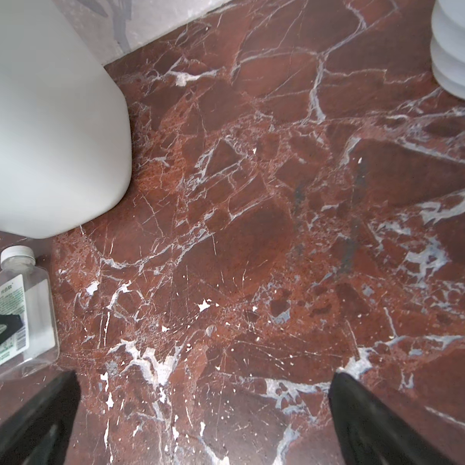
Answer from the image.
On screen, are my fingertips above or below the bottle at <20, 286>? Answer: below
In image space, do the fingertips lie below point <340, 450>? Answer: no
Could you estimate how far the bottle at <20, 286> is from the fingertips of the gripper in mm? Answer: 329 millimeters
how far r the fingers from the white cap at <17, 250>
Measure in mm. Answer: 357 millimeters
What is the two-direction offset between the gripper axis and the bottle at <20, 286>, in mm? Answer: 225 millimeters left and 117 millimeters down
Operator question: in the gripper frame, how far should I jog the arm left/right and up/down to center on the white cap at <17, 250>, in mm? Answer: 242 millimeters left and 89 millimeters down
